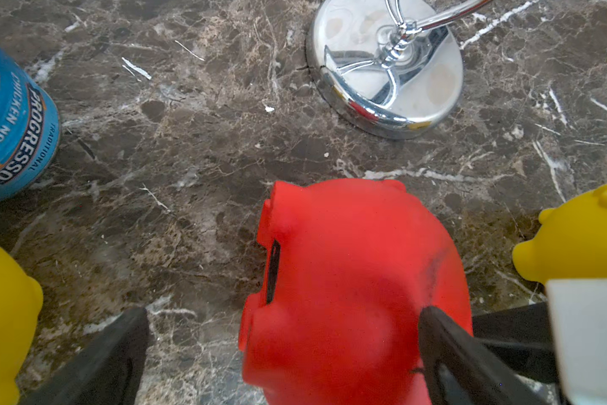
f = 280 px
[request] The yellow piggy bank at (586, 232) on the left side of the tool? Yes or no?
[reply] No
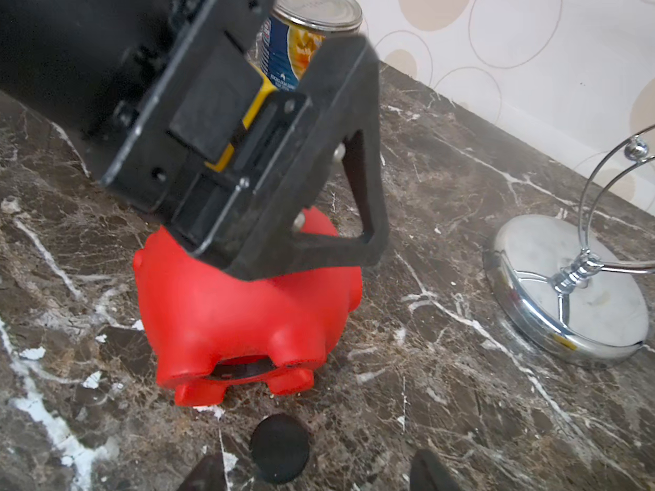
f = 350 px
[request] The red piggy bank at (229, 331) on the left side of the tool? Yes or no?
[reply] Yes
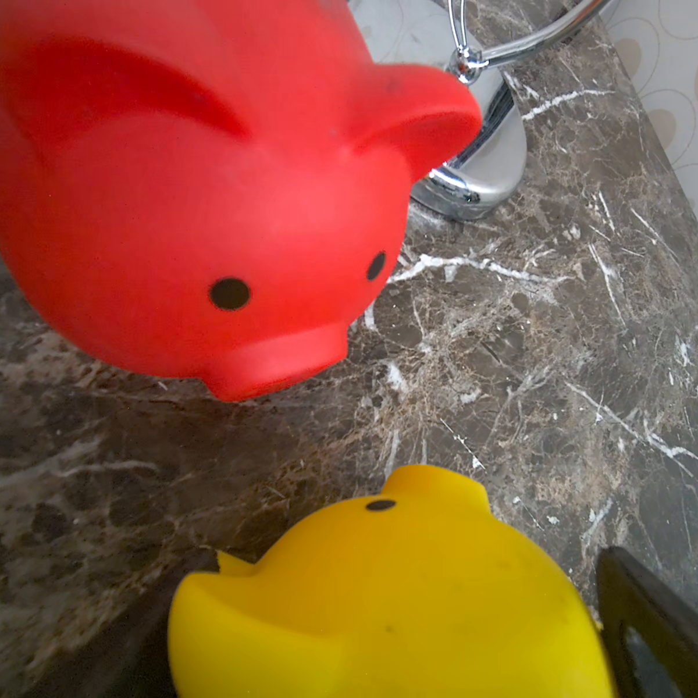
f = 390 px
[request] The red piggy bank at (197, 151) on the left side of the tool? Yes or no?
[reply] Yes
